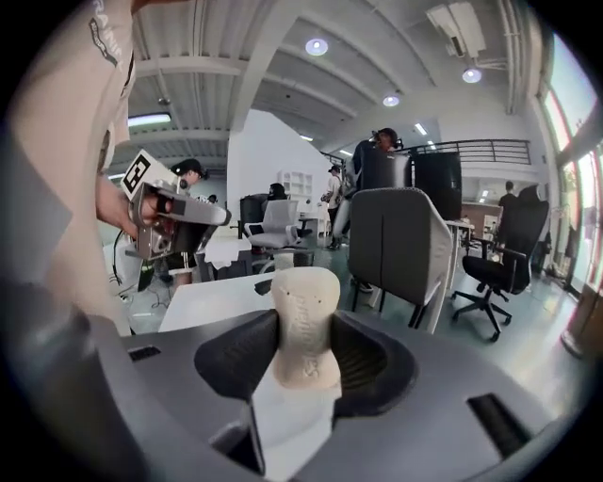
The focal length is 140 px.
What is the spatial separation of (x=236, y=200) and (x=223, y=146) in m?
2.052

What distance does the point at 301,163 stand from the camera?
3.814 meters

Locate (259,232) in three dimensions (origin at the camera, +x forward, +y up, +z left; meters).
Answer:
(1.782, 0.136, 0.589)

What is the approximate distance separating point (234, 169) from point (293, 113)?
5685mm

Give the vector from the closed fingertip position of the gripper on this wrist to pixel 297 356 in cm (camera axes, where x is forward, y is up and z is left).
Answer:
(-1.7, -3.1, -0.1)

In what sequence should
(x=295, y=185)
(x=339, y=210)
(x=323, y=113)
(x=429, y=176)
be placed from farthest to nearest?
(x=323, y=113), (x=295, y=185), (x=339, y=210), (x=429, y=176)

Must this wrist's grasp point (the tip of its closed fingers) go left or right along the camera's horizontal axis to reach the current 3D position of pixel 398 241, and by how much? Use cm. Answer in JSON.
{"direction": "right", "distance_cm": 33.6}

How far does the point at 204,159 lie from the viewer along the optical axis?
3.426m

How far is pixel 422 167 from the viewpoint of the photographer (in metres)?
0.790

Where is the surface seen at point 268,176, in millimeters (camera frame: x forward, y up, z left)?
(3227, 1609, 884)

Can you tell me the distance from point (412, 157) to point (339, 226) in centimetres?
85.2

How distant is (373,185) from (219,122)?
3139mm

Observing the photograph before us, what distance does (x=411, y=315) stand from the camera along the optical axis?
0.913m

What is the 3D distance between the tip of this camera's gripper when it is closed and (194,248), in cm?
19.9

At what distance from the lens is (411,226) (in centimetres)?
40.4

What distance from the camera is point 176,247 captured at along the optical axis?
18.5cm

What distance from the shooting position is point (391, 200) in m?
0.437

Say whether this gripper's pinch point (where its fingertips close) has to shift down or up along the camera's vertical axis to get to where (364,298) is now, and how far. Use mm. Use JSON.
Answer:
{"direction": "down", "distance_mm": 461}

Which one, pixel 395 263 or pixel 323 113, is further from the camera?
pixel 323 113

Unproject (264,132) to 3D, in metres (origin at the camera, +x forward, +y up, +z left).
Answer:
(2.995, 2.784, 1.035)

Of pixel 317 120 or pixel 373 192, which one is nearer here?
pixel 373 192

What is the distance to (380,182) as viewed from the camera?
88.0 cm

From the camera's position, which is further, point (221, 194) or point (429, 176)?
point (221, 194)

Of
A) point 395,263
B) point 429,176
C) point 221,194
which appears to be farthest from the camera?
point 221,194

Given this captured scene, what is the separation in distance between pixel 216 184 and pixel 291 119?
503.4 centimetres

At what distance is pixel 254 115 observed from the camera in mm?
2769

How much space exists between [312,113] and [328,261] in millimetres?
7226
